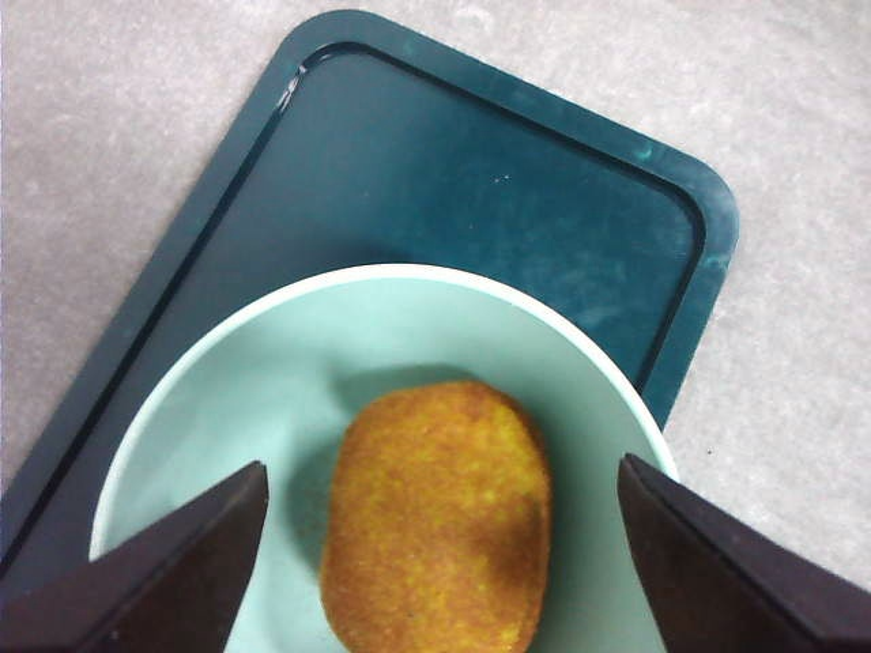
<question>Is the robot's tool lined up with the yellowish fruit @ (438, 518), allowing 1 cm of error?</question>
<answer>No</answer>
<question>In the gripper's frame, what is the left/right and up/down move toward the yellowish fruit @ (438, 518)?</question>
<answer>Left: 0.3 cm and down: 2.0 cm</answer>
